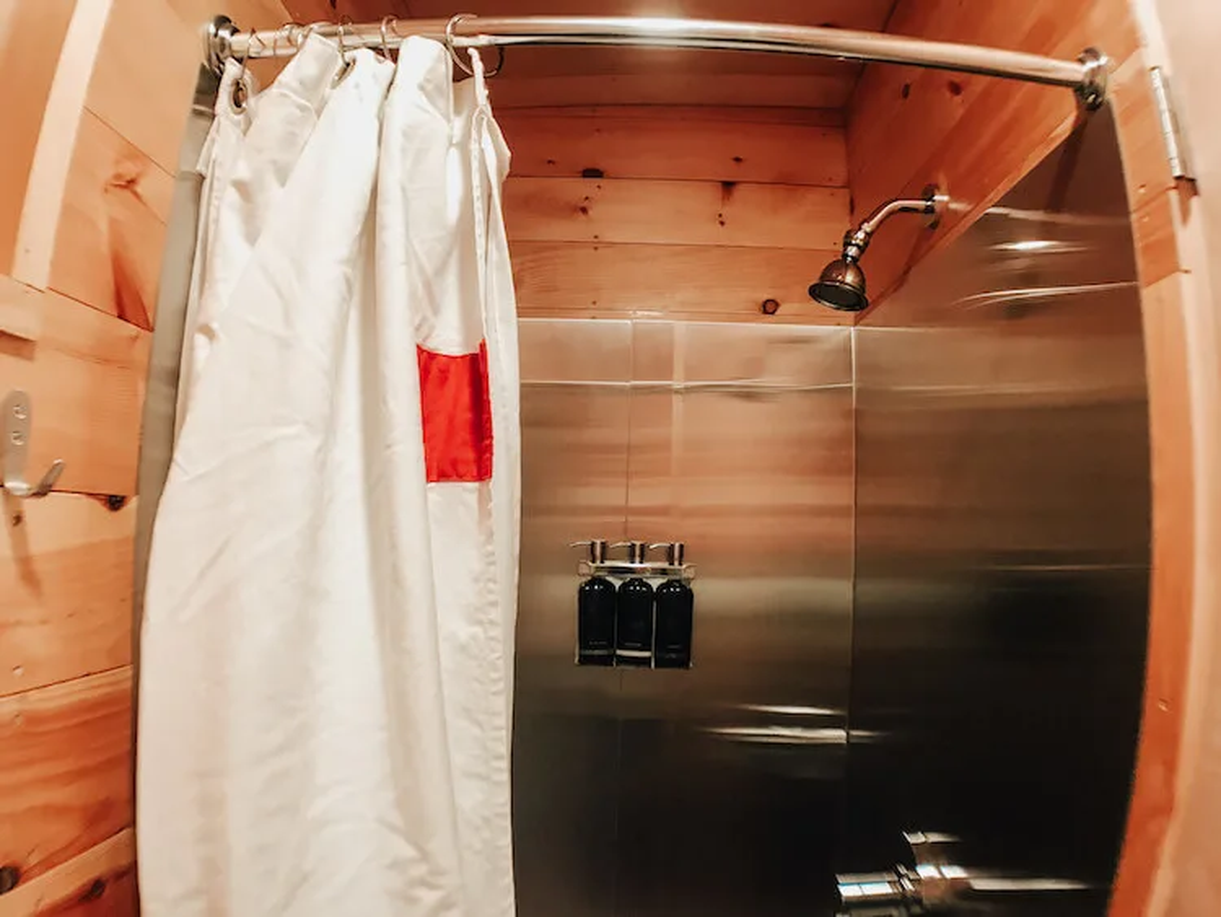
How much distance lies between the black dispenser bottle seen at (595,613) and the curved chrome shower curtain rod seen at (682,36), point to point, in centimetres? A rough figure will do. Roughly 82 centimetres
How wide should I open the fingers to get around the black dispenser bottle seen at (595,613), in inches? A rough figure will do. Roughly 2 inches
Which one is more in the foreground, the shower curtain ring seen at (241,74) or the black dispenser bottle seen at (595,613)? The shower curtain ring
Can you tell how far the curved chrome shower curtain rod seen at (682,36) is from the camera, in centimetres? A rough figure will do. Roughly 81 centimetres
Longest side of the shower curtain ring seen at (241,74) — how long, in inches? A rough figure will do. Roughly 3 inches
